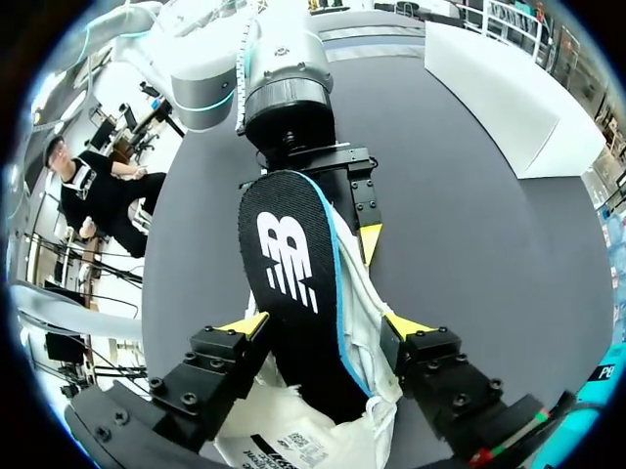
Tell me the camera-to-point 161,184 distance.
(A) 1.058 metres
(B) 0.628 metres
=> (A)
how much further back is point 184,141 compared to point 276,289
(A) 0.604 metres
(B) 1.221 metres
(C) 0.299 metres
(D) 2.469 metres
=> (C)
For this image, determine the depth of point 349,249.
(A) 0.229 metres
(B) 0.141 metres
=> (B)
